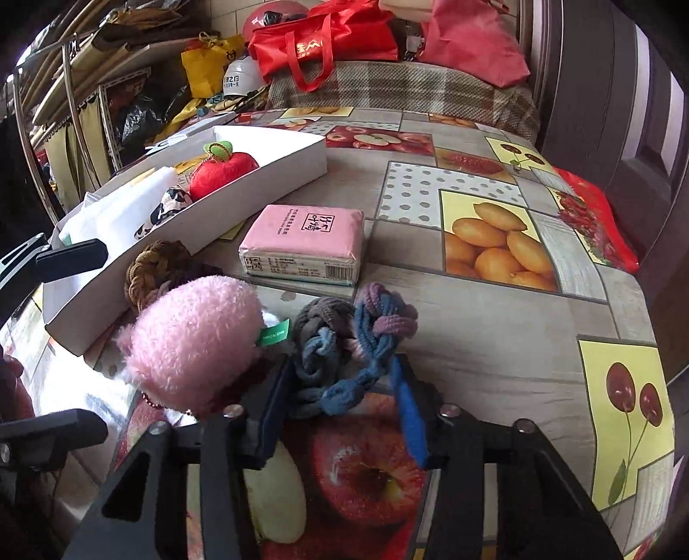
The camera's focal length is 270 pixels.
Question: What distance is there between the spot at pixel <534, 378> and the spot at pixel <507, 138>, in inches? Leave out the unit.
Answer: 19.2

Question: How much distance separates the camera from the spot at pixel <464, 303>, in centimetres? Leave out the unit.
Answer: 15.2

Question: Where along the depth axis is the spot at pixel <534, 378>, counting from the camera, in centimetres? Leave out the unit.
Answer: 11.4

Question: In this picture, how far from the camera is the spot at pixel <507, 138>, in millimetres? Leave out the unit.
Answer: 380

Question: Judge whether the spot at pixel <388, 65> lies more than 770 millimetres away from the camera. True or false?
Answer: False

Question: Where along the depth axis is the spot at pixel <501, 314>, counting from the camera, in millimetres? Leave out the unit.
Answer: 144

